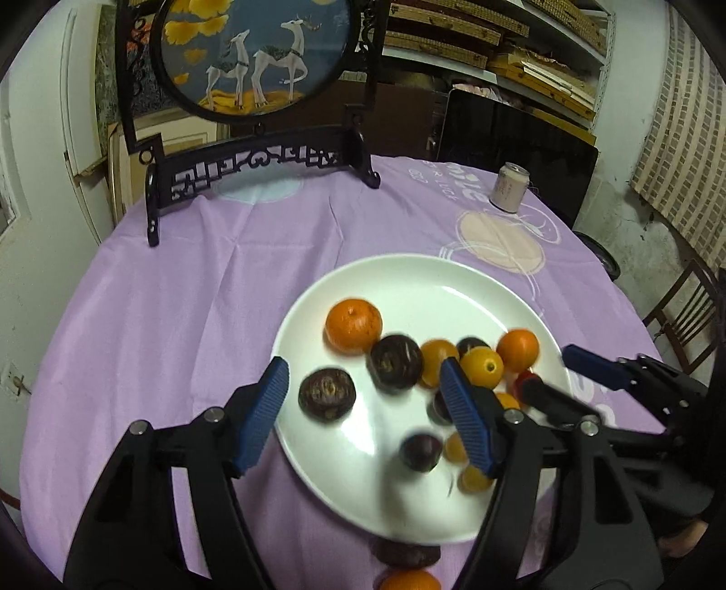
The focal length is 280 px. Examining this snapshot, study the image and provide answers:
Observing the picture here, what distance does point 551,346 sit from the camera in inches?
8.76

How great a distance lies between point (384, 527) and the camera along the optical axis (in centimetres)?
11.4

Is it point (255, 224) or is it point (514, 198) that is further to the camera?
point (514, 198)

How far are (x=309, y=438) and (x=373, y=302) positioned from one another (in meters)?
0.140

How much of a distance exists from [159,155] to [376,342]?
1.265ft

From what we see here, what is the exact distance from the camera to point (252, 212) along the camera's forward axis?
375 millimetres

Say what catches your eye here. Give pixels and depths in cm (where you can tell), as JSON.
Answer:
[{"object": "small can", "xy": [509, 187], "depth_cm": 45.6}, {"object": "purple tablecloth", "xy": [173, 327], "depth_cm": 22.2}, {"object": "dark cherry", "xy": [420, 452], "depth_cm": 14.5}, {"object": "carved deer screen", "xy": [254, 55]}]

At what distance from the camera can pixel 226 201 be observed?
388 millimetres

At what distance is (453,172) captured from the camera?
0.586 metres

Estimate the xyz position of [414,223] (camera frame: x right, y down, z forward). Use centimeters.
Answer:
(7.6, -9.4, 39.8)

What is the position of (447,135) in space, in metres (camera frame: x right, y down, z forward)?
(0.349, -0.633, 0.996)

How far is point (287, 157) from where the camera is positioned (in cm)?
42.3

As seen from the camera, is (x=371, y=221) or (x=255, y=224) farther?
(x=371, y=221)

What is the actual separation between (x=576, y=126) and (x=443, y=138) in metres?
0.908

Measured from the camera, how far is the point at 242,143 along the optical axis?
1.162 feet

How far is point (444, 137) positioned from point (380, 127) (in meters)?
0.268

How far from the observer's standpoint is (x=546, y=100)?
924 millimetres

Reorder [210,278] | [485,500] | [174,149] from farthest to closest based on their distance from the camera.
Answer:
1. [174,149]
2. [210,278]
3. [485,500]
